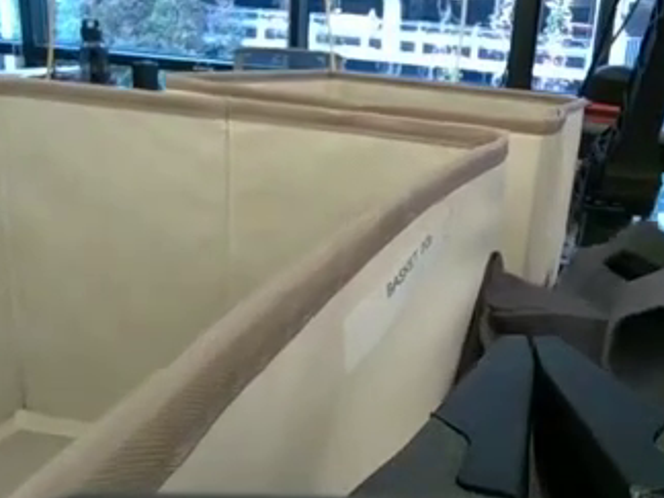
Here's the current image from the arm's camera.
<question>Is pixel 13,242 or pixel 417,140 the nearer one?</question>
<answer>pixel 417,140</answer>
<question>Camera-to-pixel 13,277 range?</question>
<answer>41.1 cm</answer>
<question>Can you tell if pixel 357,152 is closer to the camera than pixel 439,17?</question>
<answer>yes</answer>
